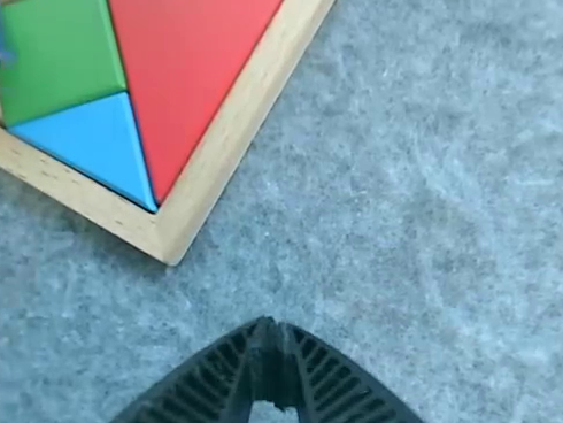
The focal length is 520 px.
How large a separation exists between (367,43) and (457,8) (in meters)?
0.03

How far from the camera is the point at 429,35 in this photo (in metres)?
0.15

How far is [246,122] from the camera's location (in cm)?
13.7

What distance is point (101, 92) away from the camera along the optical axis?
14.2cm

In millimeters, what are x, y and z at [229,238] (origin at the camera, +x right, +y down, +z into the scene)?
(-14, 7, 141)

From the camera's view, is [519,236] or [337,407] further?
[519,236]

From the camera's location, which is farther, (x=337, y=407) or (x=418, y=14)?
(x=418, y=14)

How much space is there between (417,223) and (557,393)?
0.179 ft

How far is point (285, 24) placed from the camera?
0.14 metres

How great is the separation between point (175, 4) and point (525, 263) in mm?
116

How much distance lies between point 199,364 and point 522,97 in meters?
0.11

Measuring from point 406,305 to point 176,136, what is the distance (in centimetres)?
7.4

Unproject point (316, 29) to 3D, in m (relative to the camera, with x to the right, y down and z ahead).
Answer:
(0.010, -0.051, 0.149)

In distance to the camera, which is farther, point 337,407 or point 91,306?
point 91,306

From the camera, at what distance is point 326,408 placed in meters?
0.09

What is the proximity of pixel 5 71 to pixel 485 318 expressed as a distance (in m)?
0.14

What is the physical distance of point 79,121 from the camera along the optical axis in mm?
141

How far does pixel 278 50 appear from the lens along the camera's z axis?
0.14m

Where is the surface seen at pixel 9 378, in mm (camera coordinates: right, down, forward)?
(-72, 45, 140)

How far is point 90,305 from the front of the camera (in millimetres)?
142

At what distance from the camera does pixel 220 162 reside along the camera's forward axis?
0.14m
